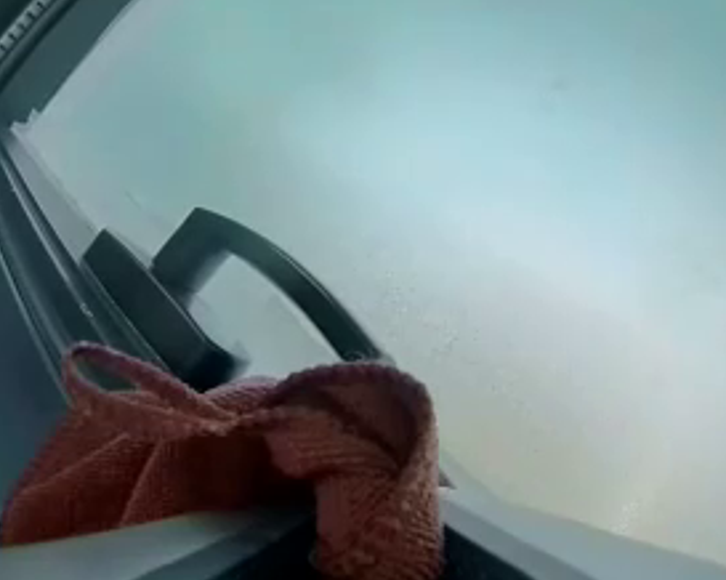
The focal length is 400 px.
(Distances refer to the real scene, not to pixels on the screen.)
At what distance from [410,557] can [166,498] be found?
6.0cm

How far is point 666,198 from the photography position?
0.491ft

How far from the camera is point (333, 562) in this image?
73mm

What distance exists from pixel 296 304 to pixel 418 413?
7.4 centimetres

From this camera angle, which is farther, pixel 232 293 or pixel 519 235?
pixel 232 293

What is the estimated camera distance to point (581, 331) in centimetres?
14.8

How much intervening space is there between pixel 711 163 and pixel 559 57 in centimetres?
9.6

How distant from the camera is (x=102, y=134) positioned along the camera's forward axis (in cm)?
29.3

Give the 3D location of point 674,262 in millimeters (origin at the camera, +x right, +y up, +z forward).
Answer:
(131, 12, 142)

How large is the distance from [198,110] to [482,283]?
0.740 feet

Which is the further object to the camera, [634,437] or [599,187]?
[599,187]

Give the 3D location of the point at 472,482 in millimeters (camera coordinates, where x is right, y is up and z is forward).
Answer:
(42, -76, 144)

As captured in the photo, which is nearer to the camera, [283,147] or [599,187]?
[599,187]

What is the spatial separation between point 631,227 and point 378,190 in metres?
0.12

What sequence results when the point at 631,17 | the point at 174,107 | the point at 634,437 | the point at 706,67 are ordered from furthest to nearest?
1. the point at 174,107
2. the point at 631,17
3. the point at 706,67
4. the point at 634,437

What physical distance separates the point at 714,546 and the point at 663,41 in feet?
0.82

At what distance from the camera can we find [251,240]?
0.521 ft

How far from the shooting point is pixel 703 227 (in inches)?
5.56

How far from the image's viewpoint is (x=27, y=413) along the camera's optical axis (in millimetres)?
130

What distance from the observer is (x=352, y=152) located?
0.20m

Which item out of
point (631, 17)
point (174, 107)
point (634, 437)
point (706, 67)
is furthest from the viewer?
point (174, 107)

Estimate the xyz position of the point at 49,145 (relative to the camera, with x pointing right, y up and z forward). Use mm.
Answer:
(-312, 144, 328)

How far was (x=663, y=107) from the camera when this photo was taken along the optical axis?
6.31 inches
